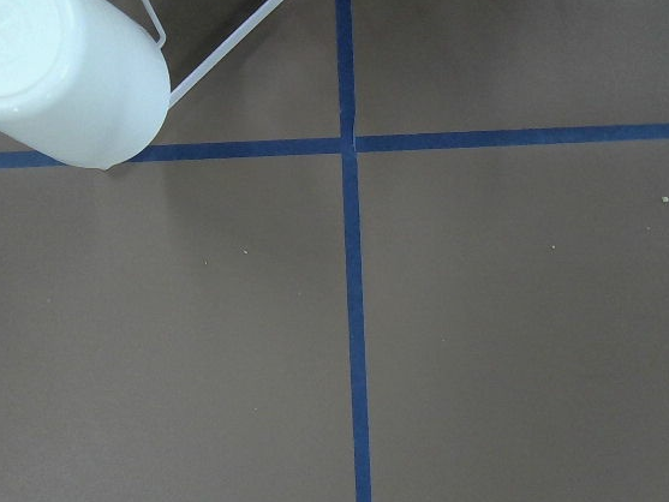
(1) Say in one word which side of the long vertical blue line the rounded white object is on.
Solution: Left
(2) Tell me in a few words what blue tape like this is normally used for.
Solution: Marking or masking areas
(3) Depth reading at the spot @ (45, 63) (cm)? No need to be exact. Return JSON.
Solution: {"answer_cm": 18}
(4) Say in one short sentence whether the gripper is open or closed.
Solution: I can't tell, because no gripper fingers can be clearly made out.
